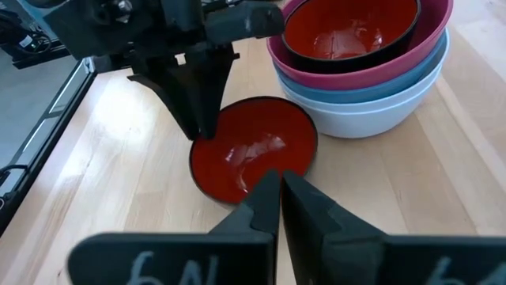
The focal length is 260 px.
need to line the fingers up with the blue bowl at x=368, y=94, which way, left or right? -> right
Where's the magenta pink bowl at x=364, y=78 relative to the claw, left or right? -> right
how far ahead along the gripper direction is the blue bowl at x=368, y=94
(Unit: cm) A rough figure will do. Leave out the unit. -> 11
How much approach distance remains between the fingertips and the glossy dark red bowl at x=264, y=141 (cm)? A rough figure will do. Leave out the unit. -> 15
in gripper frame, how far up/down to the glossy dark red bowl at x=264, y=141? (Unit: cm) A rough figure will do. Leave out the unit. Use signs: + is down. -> 4
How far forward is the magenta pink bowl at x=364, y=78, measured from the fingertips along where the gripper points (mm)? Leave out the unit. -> 101
